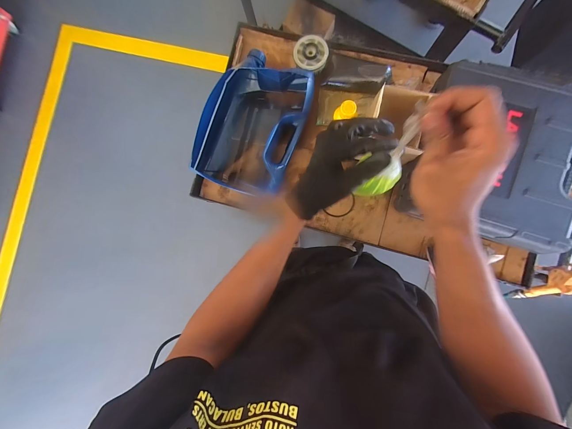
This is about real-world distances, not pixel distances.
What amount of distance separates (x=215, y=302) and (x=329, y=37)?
1.55 meters

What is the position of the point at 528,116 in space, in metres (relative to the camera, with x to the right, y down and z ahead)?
(0.453, -0.182, 0.461)

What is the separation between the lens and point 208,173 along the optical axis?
2.018 ft

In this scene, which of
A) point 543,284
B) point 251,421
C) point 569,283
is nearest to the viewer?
point 251,421

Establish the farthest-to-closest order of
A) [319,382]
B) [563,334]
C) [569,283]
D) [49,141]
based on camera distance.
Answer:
[49,141] > [563,334] > [569,283] > [319,382]

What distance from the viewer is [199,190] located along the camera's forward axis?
645 millimetres

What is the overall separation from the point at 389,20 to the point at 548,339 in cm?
212.8

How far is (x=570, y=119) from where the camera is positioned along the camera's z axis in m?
0.45

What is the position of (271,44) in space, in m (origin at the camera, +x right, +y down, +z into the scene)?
(-0.038, -0.444, 0.646)

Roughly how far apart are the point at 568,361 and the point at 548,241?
5.824 feet

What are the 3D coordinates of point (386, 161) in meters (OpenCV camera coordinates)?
(0.128, -0.068, 0.316)

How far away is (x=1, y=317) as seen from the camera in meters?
1.54

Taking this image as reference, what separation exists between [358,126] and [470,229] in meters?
0.19

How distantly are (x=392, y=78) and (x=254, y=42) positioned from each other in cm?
36.2

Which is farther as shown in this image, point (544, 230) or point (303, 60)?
point (303, 60)

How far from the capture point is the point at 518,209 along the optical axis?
1.499 feet

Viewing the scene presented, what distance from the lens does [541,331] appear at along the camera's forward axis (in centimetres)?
154.2

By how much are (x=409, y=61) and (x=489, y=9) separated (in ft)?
5.11

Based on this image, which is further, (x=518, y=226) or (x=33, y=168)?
(x=33, y=168)

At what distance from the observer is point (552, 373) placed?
1529 mm

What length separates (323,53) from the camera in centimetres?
58.0

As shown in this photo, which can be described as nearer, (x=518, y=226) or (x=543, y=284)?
(x=518, y=226)

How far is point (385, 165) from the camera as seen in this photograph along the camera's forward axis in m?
0.32
